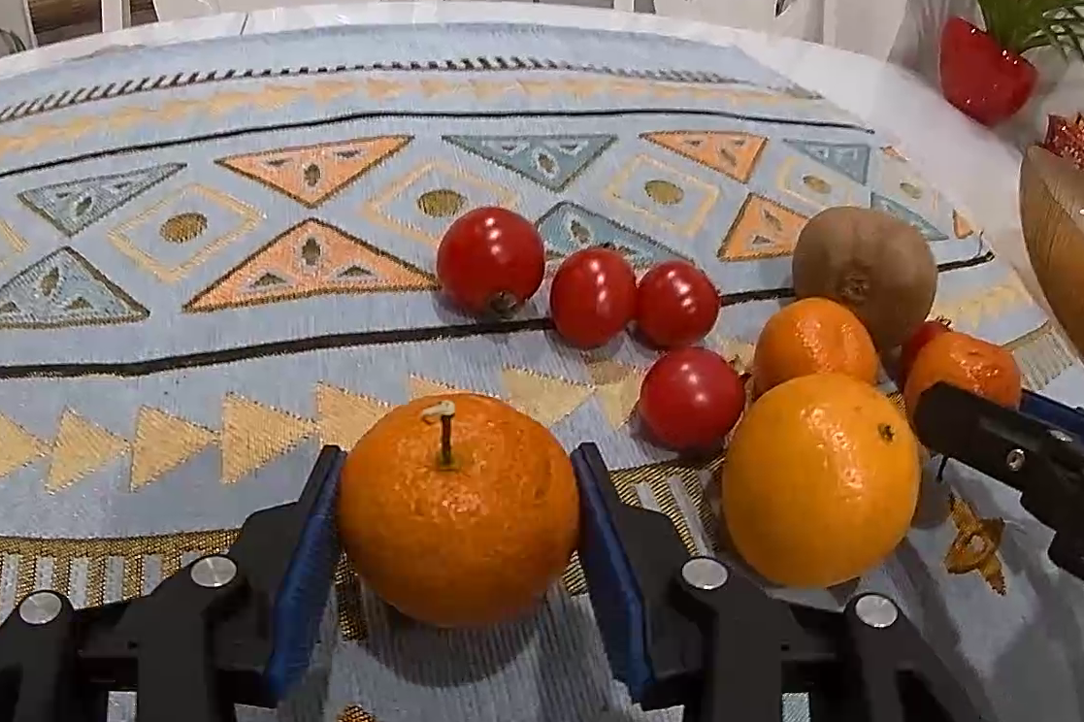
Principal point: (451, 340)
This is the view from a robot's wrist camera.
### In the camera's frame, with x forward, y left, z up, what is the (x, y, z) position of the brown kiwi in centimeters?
(17.4, -14.2, 1.4)

